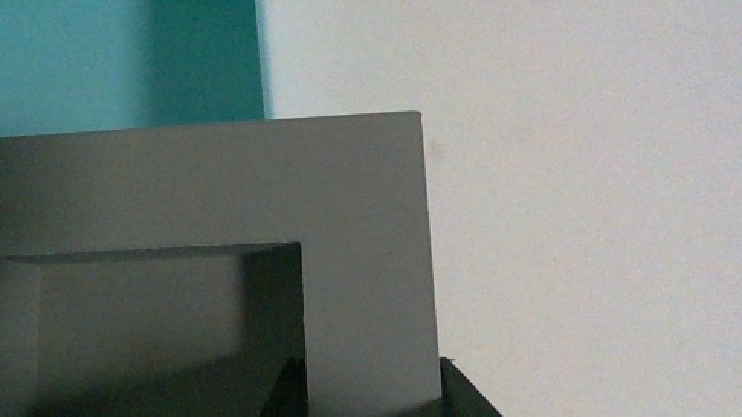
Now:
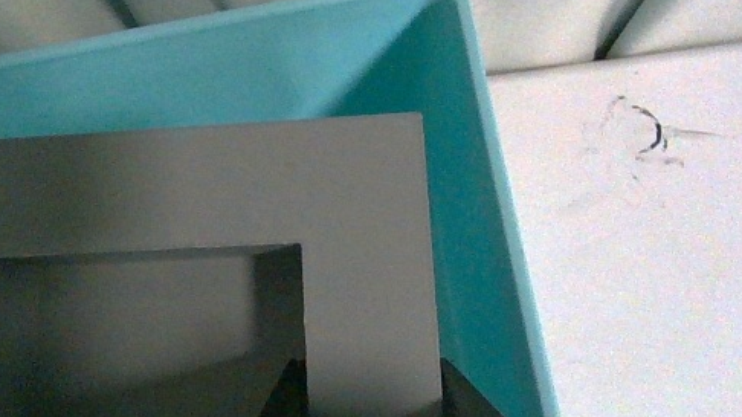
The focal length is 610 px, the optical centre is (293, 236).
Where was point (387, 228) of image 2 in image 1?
moved
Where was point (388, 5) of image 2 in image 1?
out of view
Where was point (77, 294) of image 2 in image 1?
moved
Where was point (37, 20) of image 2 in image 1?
out of view
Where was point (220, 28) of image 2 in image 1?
out of view
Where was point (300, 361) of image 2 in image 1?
on the gripper
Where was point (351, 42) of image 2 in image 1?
out of view
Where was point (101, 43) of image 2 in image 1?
out of view
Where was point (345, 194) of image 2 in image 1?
moved
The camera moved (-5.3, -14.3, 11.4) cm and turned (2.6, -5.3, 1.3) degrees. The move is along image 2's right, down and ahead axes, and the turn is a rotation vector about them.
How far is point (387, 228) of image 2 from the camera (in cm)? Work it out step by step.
Match in image 1: it moved, so can't triangulate
Depth: about 9.0 cm
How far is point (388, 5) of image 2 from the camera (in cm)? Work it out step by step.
Match in image 1: out of view, so can't triangulate
Depth: about 19.3 cm
